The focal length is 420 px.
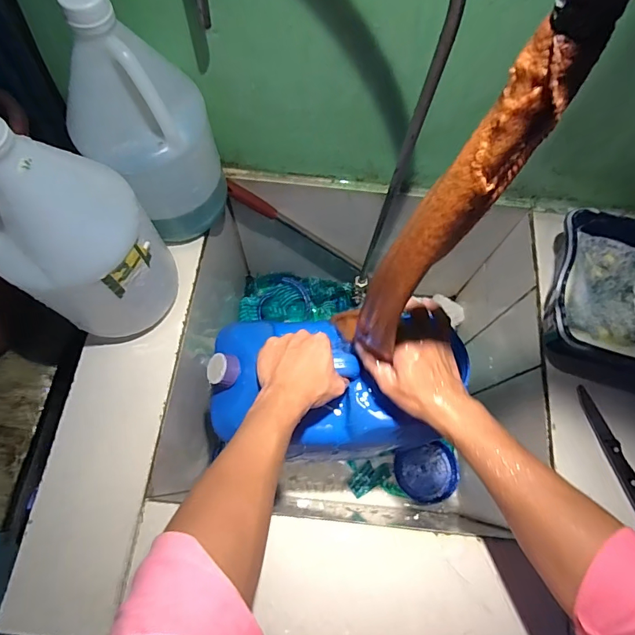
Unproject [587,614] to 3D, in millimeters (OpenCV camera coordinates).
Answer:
(203, 223, 313)

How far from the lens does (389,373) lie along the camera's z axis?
45.0 centimetres

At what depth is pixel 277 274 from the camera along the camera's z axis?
0.943 m

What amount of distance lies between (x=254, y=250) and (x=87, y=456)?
558 mm

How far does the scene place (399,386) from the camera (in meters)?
0.439

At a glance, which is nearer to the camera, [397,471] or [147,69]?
[147,69]

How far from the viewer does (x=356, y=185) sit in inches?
26.08

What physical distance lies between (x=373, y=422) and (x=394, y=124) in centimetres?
38.2

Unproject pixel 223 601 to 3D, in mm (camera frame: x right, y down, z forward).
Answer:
(-56, 170, 248)

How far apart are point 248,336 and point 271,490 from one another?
22.2cm

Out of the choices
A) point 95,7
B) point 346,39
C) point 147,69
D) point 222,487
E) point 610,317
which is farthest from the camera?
point 610,317

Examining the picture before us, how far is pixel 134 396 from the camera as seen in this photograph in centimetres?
52.4

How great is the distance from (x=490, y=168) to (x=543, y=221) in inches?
19.74

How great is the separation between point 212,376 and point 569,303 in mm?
460

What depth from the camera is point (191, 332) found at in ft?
2.930

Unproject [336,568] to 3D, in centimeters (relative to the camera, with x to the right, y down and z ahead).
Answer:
(2.2, 29.2, 48.5)

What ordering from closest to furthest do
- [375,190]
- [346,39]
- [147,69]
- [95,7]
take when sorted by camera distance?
1. [95,7]
2. [147,69]
3. [346,39]
4. [375,190]

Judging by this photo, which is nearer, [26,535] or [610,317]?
[26,535]

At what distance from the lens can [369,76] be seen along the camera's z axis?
0.488 m

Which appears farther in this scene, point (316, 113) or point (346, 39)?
point (316, 113)

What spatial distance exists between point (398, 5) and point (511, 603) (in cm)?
64.6

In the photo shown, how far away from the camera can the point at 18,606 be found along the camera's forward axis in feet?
1.453

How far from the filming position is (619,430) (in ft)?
1.719
